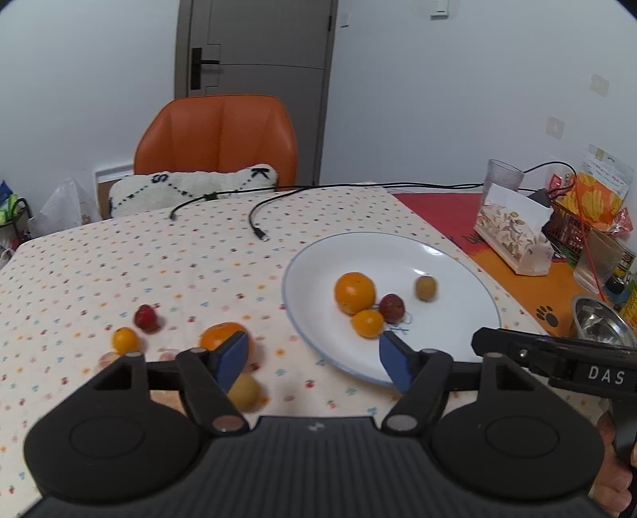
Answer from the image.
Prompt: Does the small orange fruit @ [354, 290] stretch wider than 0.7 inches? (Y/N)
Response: Y.

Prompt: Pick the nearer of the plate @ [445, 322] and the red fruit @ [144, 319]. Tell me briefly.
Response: The red fruit is closer to the camera.

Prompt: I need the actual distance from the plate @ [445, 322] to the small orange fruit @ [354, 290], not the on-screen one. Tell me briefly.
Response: Straight line: 4.0 inches.

